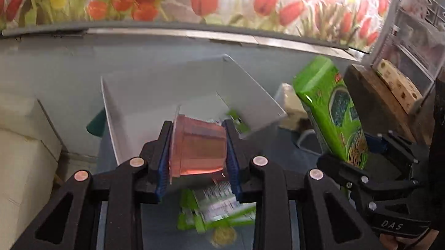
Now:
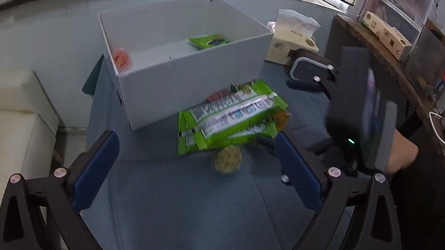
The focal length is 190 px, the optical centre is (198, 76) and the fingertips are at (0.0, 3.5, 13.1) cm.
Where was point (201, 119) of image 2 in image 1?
[202, 203]
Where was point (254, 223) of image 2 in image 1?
out of view
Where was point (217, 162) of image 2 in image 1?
[213, 239]
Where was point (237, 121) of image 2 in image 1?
[236, 210]
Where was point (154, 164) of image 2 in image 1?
[155, 236]
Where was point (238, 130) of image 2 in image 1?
[236, 216]
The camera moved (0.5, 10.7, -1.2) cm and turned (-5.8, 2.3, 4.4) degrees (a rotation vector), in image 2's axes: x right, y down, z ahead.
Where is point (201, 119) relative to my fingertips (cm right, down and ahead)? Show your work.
Match in image 1: (202, 203)
Lens distortion: too large to triangulate
Estimated depth ≈ 27.2 cm
Right of the camera = (x − centre x) × depth / focal length = (201 − 198) × 27.2 / 190 = 0.4 cm
Down from the camera = (y − centre y) × depth / focal length = (119 − 76) × 27.2 / 190 = 6.2 cm
From the fingertips = (right, down, depth) − fingertips = (0.4, 6.2, 27.2) − (0.0, 3.5, 13.1) = (0.4, 2.7, 14.1) cm
Would the fingertips close on that exact spot? no
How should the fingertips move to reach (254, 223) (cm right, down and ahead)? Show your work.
Match in image 1: out of view, so can't triangulate
Estimated depth ≈ 19.2 cm
Right of the camera ≈ 7.7 cm
Down from the camera ≈ 20.0 cm
From the fingertips = (right, down, depth) − fingertips = (7.7, 20.0, 19.2) − (0.0, 3.5, 13.1) = (7.7, 16.5, 6.1) cm
Would the fingertips close on that exact spot? no
